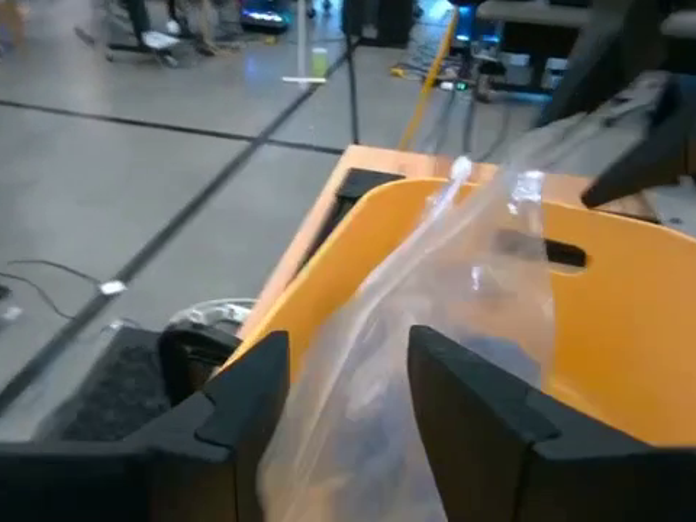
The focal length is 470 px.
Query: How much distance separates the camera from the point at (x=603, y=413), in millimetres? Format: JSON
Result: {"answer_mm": 297}
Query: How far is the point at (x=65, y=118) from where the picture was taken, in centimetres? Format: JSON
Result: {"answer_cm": 306.3}
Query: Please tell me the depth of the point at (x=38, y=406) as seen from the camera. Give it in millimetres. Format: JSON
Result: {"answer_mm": 1332}
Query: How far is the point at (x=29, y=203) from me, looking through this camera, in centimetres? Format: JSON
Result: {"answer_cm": 222.6}
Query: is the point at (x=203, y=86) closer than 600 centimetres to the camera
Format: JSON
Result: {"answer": true}
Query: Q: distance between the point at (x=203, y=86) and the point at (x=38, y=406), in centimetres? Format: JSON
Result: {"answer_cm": 281.9}
